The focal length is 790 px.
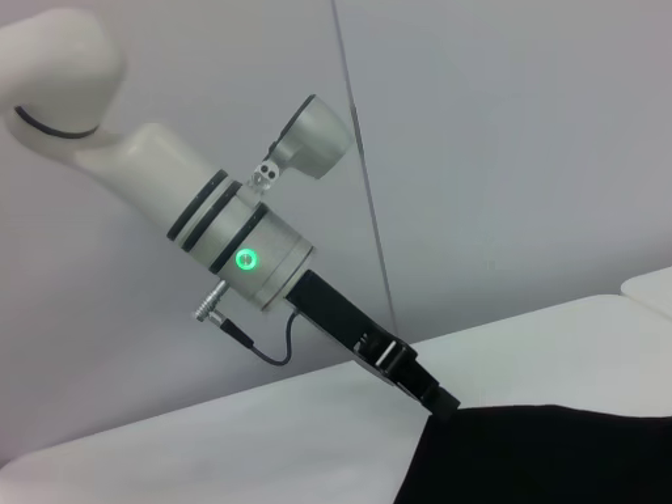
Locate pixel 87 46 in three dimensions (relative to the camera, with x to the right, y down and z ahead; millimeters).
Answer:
(-138, -114, 451)

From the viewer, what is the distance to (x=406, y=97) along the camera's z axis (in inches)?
29.52

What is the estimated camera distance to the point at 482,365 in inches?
27.06

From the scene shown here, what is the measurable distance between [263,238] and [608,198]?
0.468 m

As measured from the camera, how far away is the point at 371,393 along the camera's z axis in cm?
68.2

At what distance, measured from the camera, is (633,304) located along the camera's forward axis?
0.745 metres

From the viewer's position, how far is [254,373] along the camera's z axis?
79.7 centimetres

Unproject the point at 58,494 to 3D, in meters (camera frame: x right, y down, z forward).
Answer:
(-0.217, 0.190, 0.627)

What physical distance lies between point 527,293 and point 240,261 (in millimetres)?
445

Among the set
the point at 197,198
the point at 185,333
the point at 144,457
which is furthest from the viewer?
the point at 185,333

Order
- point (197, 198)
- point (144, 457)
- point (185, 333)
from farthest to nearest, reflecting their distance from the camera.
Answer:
point (185, 333), point (144, 457), point (197, 198)

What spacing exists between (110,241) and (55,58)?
0.308m

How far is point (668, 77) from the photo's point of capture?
78.1 cm

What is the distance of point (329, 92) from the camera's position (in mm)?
736

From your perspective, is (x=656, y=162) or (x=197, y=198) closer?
(x=197, y=198)

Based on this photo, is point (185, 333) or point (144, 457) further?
point (185, 333)

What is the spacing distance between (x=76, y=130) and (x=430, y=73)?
376 mm

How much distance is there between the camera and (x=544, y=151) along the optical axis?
788 millimetres

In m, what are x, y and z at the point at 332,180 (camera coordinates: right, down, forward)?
(-0.004, -0.069, 0.765)

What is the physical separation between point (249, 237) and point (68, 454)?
0.332 m

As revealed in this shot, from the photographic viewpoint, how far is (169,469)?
2.063ft

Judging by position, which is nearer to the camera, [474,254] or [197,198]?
[197,198]

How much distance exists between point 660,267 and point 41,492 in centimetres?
64.3
